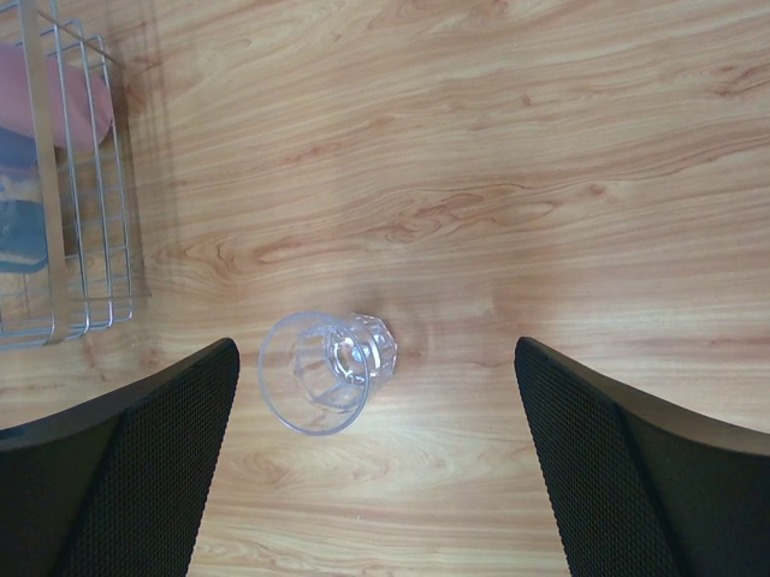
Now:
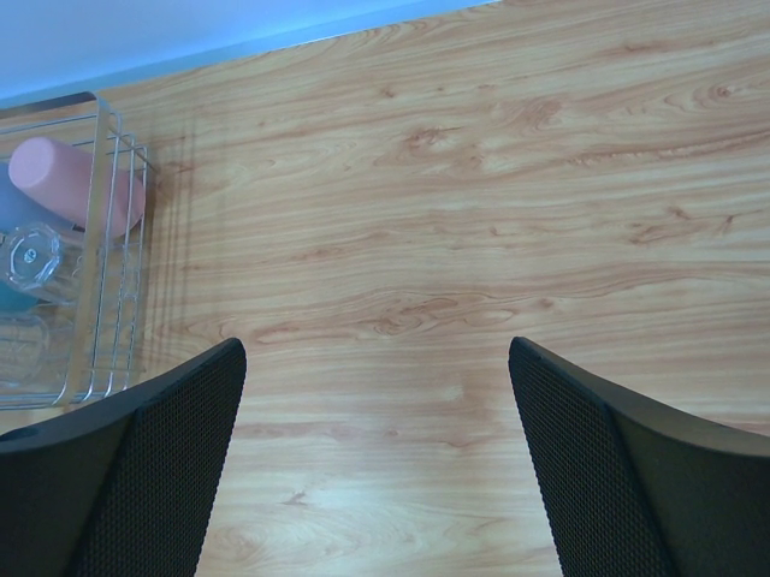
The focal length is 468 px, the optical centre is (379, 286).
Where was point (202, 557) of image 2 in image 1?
[235, 480]
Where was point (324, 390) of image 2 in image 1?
[336, 310]
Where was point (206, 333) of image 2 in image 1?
[204, 256]
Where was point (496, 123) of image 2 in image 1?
out of view
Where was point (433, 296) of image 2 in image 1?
[453, 192]
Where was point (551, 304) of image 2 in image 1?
[603, 190]
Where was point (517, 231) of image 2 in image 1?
[558, 97]
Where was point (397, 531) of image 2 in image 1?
[427, 456]
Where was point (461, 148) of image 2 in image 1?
out of view
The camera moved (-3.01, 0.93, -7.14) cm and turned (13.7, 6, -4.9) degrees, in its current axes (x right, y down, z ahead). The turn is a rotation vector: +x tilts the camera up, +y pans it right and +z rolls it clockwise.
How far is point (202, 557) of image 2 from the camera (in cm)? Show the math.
In image 1: (235, 480)
Lens distortion: small
Corrected for the turn = (235, 480) rotated by (-13.7, -6, 4.9) degrees = (129, 623)
Parallax in x = 129 - 202 = -73 px
Pixels from centre = 129 - 379 = -250 px
Depth = (focal length * move right - pixels from centre * move ahead) / parallax = (468 * (-3.01) - (-250) * (-7.14)) / (-73) = (-1408.68 - 1785) / (-73) = -3193.68 / (-73) = 43.7 cm
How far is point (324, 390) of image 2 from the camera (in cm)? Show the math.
In image 1: (336, 310)
Lens distortion: small
Corrected for the turn = (336, 310) rotated by (-13.7, -6, 4.9) degrees = (276, 421)
Parallax in x = 276 - 324 = -48 px
Pixels from centre = 276 - 379 = -103 px
Depth = (focal length * move right - pixels from centre * move ahead) / parallax = (468 * (-3.01) - (-103) * (-7.14)) / (-48) = (-1408.68 - 735.42) / (-48) = -2144.1 / (-48) = 44.7 cm
